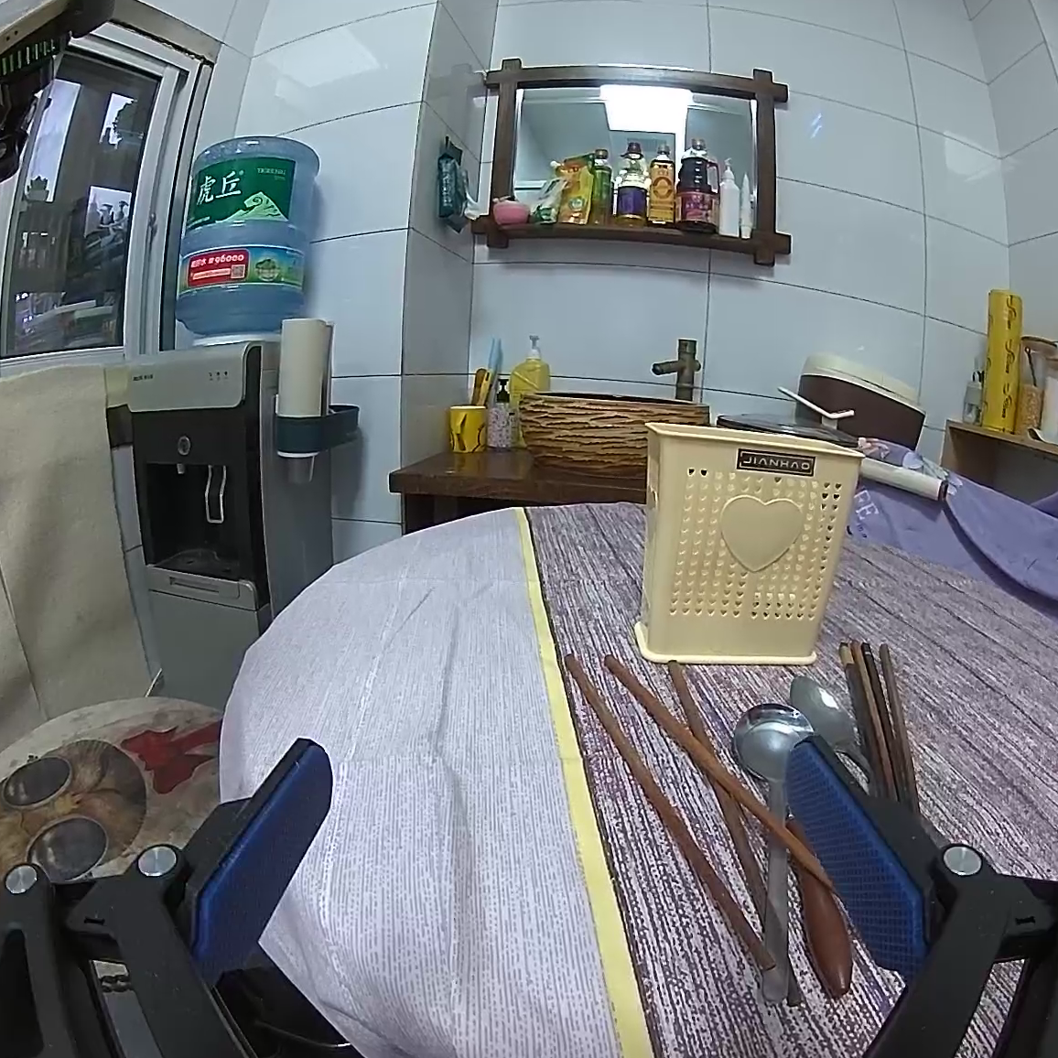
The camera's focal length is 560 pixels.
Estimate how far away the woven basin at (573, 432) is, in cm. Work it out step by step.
Real span ≈ 14.2 cm
Edges: (610, 475), (615, 397)
Span in the image = √((615 − 610)² + (475 − 397)²) = 78 px
Distance = focal length × real span / span in the image = 560 × 14.2 / 78 = 101.9 cm
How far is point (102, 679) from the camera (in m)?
0.819
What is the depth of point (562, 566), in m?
0.545
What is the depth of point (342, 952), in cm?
15.9
